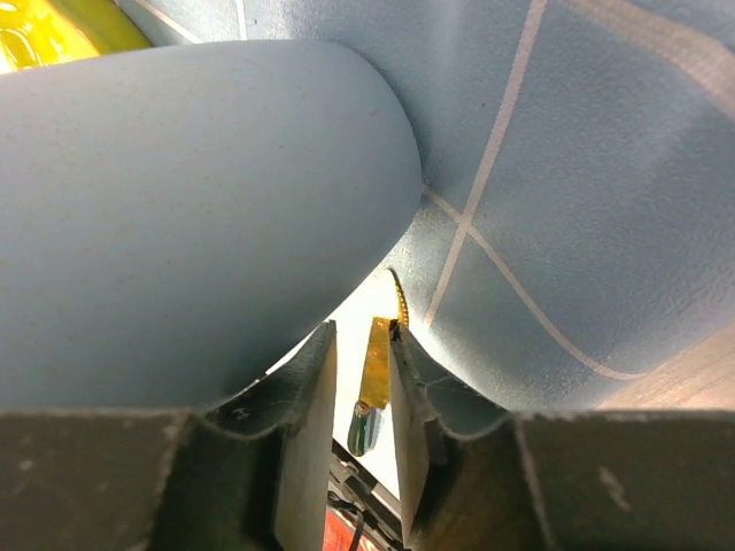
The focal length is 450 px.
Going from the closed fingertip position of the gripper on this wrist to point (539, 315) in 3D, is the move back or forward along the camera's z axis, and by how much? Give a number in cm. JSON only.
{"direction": "back", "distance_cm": 4.7}

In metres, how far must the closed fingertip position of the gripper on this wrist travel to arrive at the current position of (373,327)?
0.034

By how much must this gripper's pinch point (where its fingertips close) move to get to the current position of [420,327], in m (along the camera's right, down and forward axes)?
(0.020, 0.001, 0.007)

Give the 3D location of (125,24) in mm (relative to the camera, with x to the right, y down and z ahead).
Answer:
(-91, -96, 168)

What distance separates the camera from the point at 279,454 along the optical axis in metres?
0.054

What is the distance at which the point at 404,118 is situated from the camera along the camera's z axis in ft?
0.315

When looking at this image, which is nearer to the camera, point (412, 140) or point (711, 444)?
point (711, 444)

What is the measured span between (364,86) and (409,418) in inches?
2.66

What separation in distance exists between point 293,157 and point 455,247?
5.5 centimetres

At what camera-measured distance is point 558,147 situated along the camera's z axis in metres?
0.076

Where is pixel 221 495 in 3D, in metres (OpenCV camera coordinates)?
(-0.014, 0.021, 0.043)

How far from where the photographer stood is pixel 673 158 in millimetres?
62

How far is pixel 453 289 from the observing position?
128 millimetres

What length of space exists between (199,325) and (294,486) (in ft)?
0.090

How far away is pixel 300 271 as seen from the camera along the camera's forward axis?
79mm

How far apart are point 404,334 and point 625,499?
9.7cm

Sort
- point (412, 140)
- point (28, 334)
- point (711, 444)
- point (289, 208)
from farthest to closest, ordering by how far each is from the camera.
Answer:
point (412, 140) > point (289, 208) > point (28, 334) > point (711, 444)

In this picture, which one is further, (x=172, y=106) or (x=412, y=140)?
(x=412, y=140)

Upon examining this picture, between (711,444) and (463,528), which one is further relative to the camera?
(463,528)

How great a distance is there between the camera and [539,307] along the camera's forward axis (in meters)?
0.101

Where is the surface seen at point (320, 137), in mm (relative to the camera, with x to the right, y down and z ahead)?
(-8, -25, 80)

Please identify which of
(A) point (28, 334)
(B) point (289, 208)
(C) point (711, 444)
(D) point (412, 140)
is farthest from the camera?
(D) point (412, 140)

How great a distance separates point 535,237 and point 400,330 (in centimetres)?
5.4

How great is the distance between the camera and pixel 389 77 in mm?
97

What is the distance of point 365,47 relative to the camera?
0.317 feet

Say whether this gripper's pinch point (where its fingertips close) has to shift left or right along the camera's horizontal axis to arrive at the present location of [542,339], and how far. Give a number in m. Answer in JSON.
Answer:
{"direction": "right", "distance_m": 0.044}
